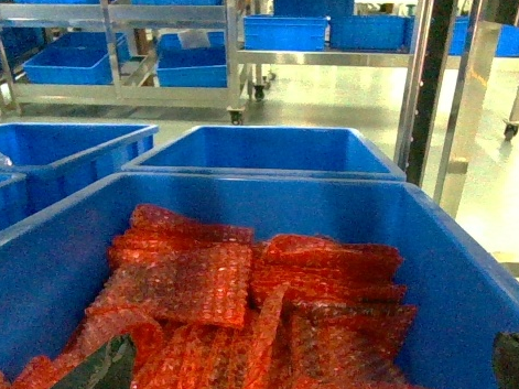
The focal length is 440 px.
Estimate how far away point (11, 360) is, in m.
0.30
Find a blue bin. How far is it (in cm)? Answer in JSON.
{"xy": [248, 150], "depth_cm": 95.8}
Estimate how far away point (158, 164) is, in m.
0.63
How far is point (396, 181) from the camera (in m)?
0.51
